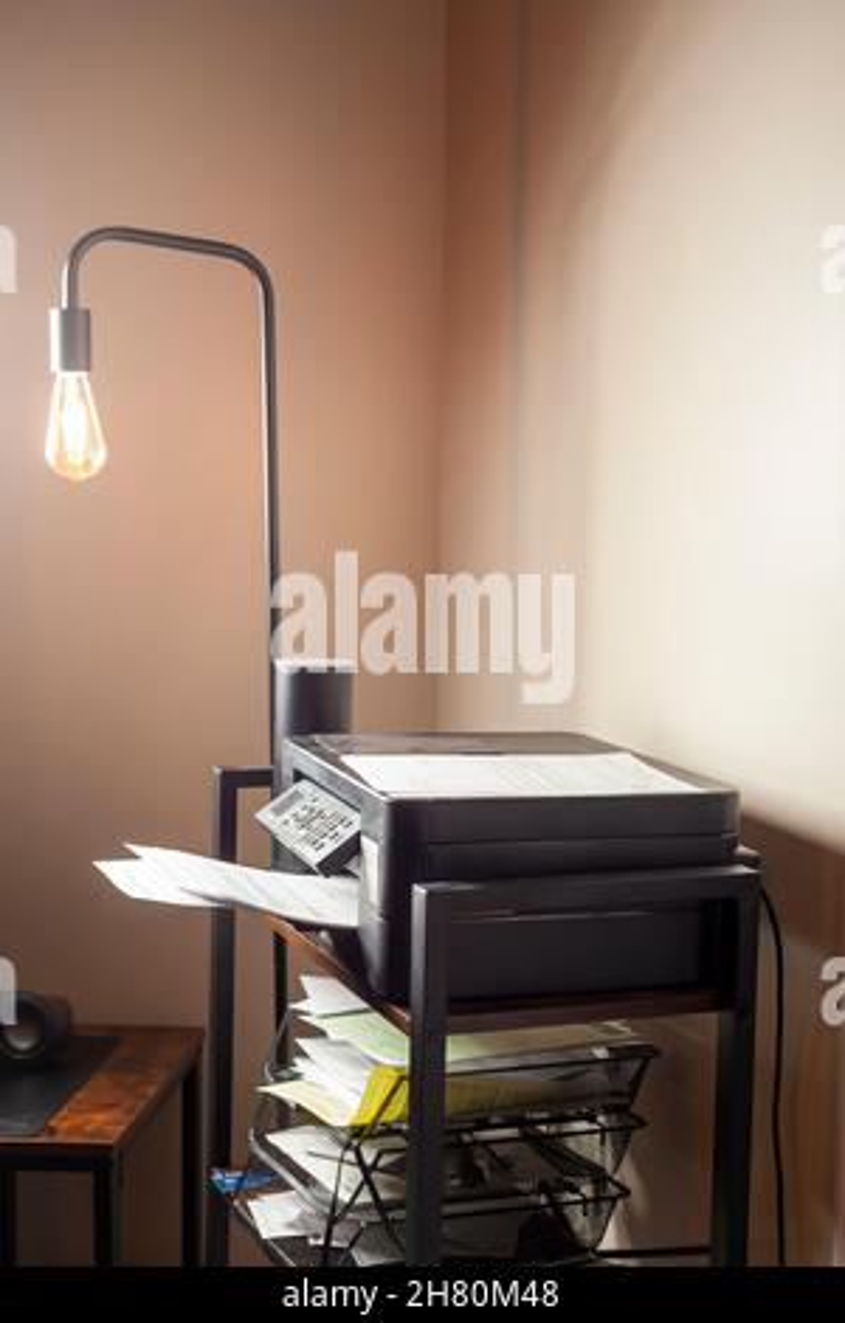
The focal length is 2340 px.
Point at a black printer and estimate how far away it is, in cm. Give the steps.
Position in the image: (505, 843)
Edge pixels: (274, 809), (725, 865)
Size in the image = √((725 − 274)² + (865 − 809)²) = 454 px
Physical size ≈ 41.5 cm
Depth = focal length × physical size / size in the image = 2340 × 41.5 / 454 = 213.9 cm
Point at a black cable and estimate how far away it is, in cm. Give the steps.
Position in the image: (778, 1073)
Edge pixels: (764, 888), (781, 1265)
Size in the image = √((781 − 764)² + (1265 − 888)²) = 377 px
Physical size ≈ 36.1 cm
Depth = focal length × physical size / size in the image = 2340 × 36.1 / 377 = 224.1 cm
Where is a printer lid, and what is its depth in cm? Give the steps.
Position in the image: (514, 783)
Edge pixels: (294, 767), (733, 806)
Size in the image = √((733 − 294)² + (806 − 767)²) = 441 px
Physical size ≈ 40.9 cm
Depth = focal length × physical size / size in the image = 2340 × 40.9 / 441 = 217.0 cm
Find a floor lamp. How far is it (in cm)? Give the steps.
Position in the image: (291, 682)
Edge pixels: (147, 235), (223, 1256)
Size in the image = √((223 − 147)² + (1256 − 235)²) = 1024 px
Physical size ≈ 116.1 cm
Depth = focal length × physical size / size in the image = 2340 × 116.1 / 1024 = 265.3 cm
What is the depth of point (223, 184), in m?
3.097
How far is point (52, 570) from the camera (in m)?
3.107
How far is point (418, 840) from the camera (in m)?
2.076
